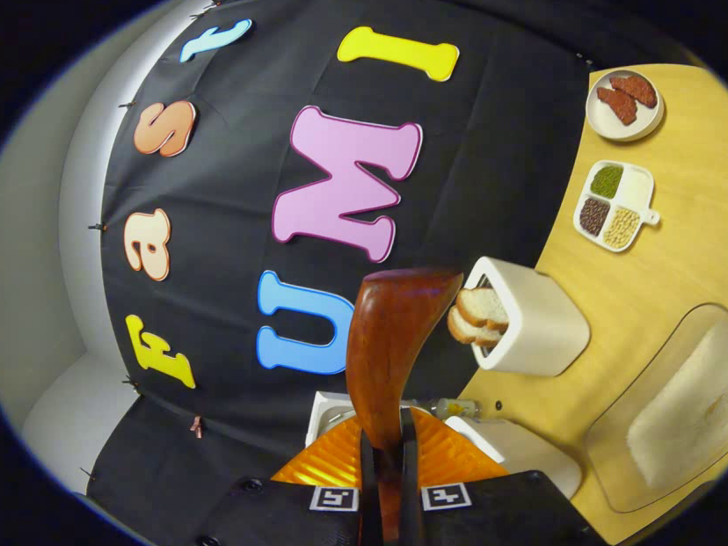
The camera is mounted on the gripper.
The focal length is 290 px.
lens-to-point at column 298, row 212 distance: 649mm.
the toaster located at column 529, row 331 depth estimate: 326mm.
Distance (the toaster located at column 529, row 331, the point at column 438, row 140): 483mm.
